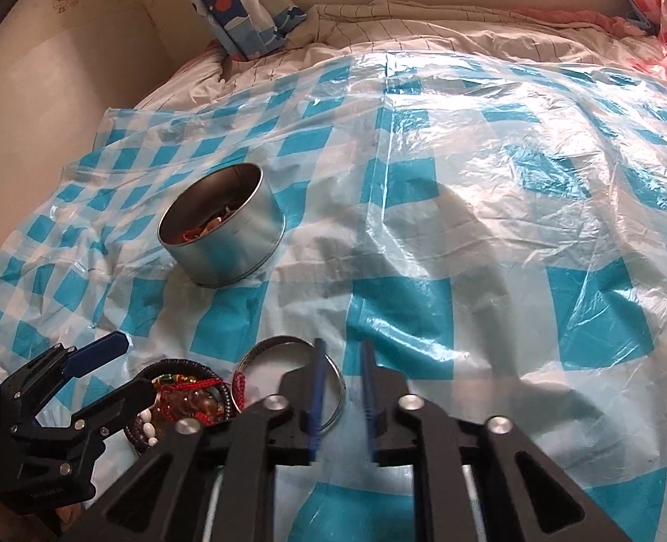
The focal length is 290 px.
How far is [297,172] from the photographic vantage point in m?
0.262

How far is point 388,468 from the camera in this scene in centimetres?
10.0

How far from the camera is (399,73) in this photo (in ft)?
1.170

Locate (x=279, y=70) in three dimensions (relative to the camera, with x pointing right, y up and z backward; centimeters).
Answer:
(-14.1, 50.7, -58.6)

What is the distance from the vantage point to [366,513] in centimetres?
8.8

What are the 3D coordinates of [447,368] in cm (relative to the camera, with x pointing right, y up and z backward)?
(5.1, -4.4, -11.7)

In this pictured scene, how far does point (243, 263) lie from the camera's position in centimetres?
19.9

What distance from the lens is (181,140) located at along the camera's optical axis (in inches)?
18.53

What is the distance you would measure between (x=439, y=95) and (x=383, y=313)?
0.285 m

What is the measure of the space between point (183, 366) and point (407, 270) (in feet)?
0.481

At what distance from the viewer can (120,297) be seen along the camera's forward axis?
0.228 metres

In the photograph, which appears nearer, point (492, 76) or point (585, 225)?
point (585, 225)

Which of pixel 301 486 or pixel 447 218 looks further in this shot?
pixel 447 218

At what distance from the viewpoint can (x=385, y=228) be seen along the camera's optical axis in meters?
0.171

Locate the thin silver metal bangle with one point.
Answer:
(251, 353)

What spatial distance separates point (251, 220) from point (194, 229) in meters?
0.090

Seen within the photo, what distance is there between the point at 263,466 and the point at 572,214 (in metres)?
0.190

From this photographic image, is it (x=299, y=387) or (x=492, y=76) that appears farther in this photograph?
(x=492, y=76)
